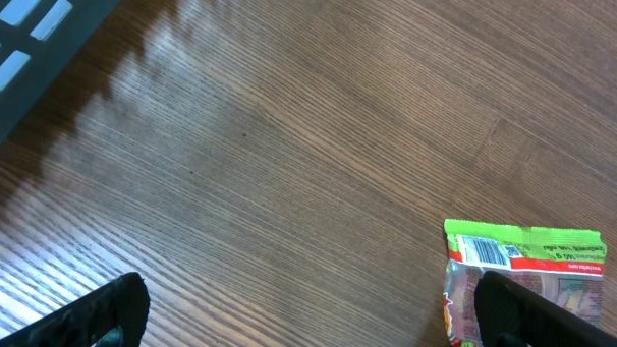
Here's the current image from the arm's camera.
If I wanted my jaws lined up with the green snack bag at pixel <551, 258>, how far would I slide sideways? It comes to 0.192 m to the right.
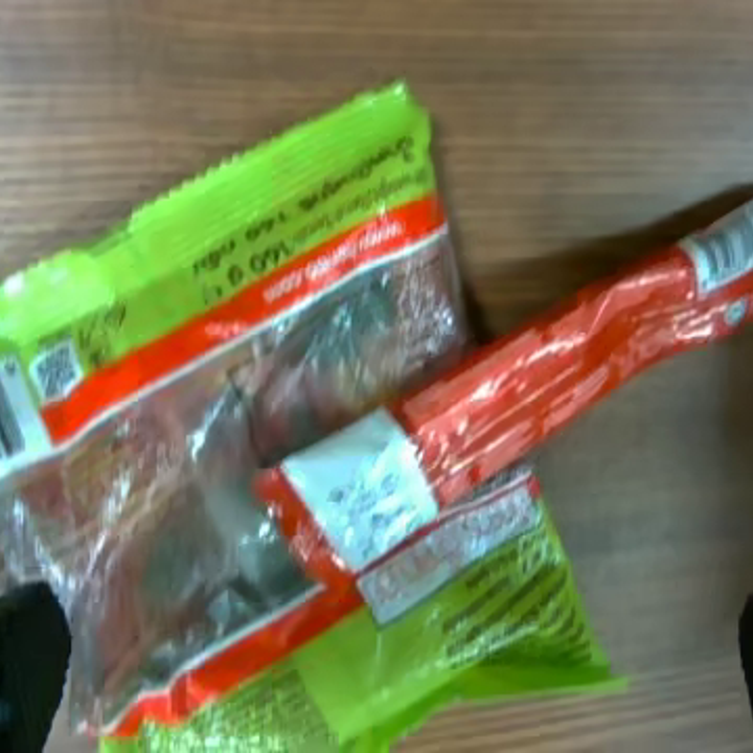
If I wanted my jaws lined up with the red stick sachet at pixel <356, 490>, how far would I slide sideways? It comes to 0.010 m to the left.
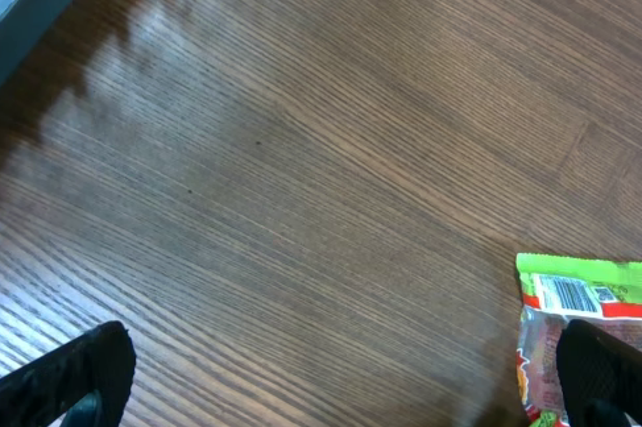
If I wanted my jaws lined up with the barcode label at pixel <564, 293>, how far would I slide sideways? It comes to 0.130 m to the right.
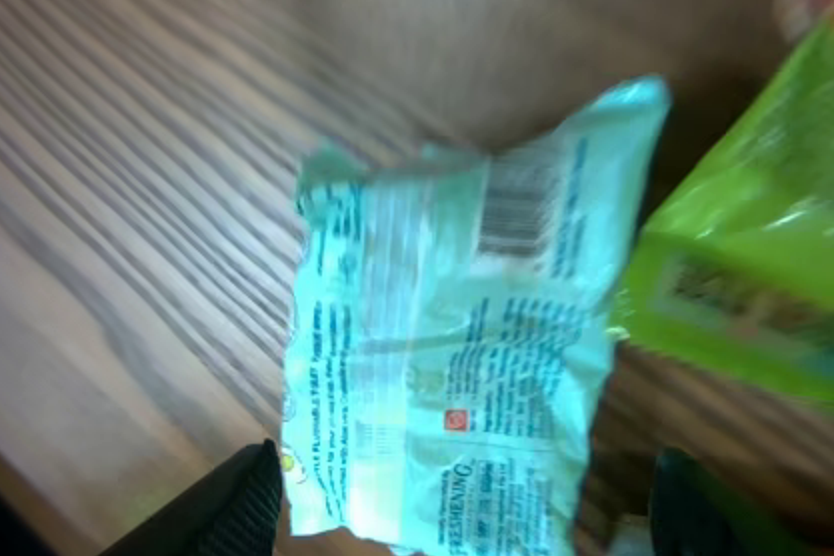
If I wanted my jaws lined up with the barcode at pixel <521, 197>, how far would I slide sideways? It comes to 0.011 m to the right.
